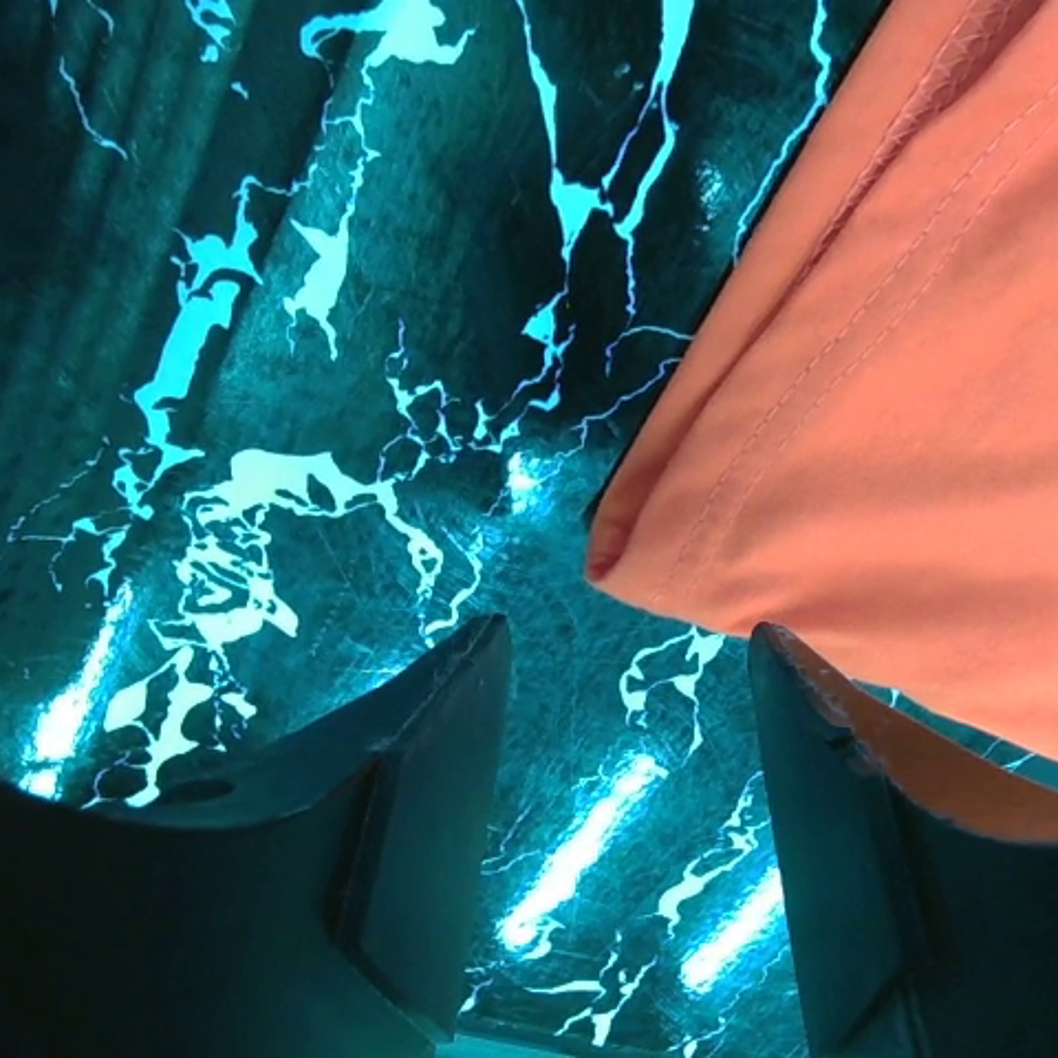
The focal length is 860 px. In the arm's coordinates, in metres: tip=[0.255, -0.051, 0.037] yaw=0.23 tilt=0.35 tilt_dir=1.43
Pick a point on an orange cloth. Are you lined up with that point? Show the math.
Orange cloth: at (992, 430)
Spot straight below the gripper: (618, 594)
Error right in the picture: about 0.073 m
Error up in the picture: about 0.027 m
Picture right, in the arm's axes = (cos(yaw), sin(yaw)) = (cos(0.23), sin(0.23)) = (0.974, 0.228)
Picture up, in the arm's axes = (-sin(yaw), cos(yaw)) = (-0.228, 0.974)
Move = error right * picture right + error up * picture up = 0.073 * (0.974, 0.228) + 0.027 * (-0.228, 0.974) = (0.065, 0.043) m
New position = tip + move = (0.255, -0.051) + (0.065, 0.043) = (0.320, -0.008) m
Length of the move = sqrt(0.065^2 + 0.043^2) = 0.078 m
Lined up (within 0.02 m)? 0.078 >= 0.02, so no
